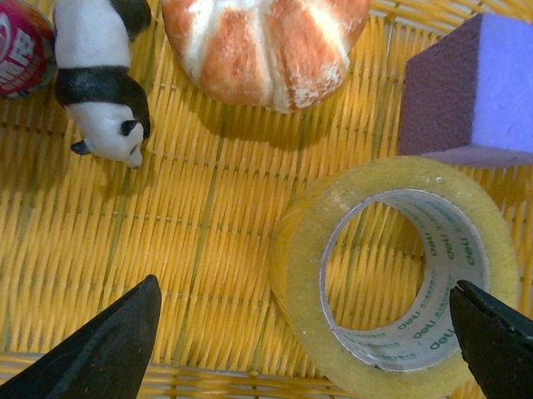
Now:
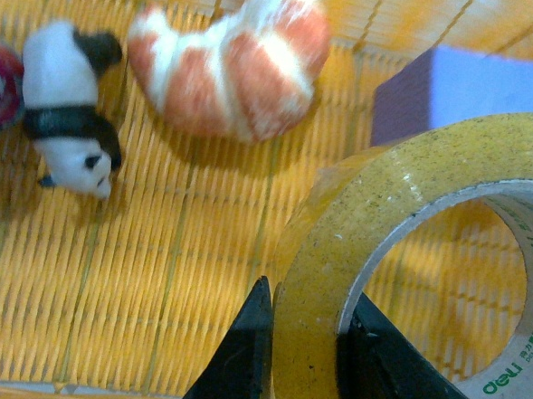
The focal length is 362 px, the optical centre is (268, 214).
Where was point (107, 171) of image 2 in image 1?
[140, 138]
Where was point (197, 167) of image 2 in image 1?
[227, 138]
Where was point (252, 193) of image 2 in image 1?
[283, 165]
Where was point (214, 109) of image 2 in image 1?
[253, 76]
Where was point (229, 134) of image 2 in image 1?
[266, 102]
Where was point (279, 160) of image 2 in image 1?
[309, 132]
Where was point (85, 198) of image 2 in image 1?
[113, 169]
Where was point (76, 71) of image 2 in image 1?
[111, 31]
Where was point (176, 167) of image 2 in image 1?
[206, 138]
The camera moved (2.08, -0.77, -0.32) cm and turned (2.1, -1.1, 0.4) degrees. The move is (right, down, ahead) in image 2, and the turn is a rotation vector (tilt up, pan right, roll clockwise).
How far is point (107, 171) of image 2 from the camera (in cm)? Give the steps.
In image 1: (140, 138)
Lens distortion: small
Without the rotation = (140, 138) rotated by (-2.1, 1.1, -0.4) degrees = (148, 153)
Parallax in x = 148 - 107 = 41 px
Pixels from centre = 148 - 268 = -120 px
Depth = (focal length · move right - pixels from centre · move ahead) / parallax = (362 · 2.08 - (-120) · (-0.32)) / 41 = (752.96 - 38.4) / 41 = 714.56 / 41 = 17.4 cm
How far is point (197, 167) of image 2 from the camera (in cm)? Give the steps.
In image 1: (227, 138)
Lens distortion: small
Without the rotation = (227, 138) rotated by (-2.1, 1.1, -0.4) degrees = (234, 152)
Parallax in x = 234 - 197 = 37 px
Pixels from centre = 234 - 268 = -34 px
Depth = (focal length · move right - pixels from centre · move ahead) / parallax = (362 · 2.08 - (-34) · (-0.32)) / 37 = (752.96 - 10.88) / 37 = 742.08 / 37 = 20.1 cm
